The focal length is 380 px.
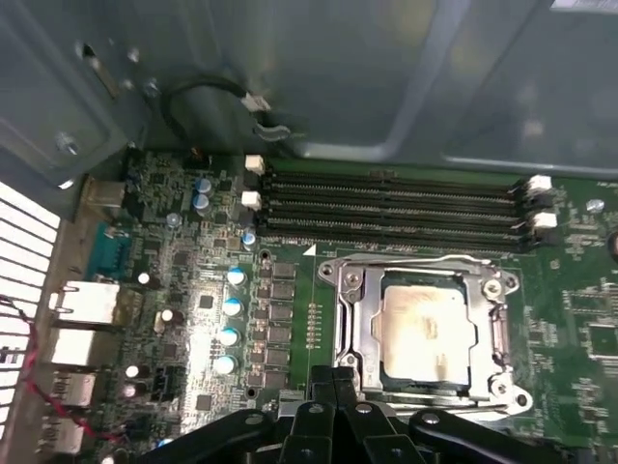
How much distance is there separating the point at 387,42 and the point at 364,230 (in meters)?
0.09

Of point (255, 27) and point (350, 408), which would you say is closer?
point (350, 408)

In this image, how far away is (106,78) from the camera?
0.455 ft

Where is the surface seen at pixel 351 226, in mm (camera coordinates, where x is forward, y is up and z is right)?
(201, 5, 24)

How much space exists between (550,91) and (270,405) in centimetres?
18.0

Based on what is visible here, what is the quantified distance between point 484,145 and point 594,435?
0.477 ft

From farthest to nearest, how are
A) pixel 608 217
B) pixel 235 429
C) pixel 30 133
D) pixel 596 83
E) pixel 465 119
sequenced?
pixel 608 217, pixel 465 119, pixel 596 83, pixel 30 133, pixel 235 429

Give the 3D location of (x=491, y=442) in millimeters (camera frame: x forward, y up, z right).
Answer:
(94, -51, 46)

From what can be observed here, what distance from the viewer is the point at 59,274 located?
0.16 m

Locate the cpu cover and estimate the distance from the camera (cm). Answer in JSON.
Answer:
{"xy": [352, 319], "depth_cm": 18.3}

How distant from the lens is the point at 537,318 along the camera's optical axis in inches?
7.47

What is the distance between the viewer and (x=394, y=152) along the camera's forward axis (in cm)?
20.8

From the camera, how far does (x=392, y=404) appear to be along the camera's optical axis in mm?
173

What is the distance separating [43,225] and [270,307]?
0.331ft

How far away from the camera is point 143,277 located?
18.0cm

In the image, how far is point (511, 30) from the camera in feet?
0.42

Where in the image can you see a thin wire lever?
[415,261]

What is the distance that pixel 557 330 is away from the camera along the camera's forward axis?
188mm

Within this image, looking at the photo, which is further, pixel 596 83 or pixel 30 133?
pixel 596 83
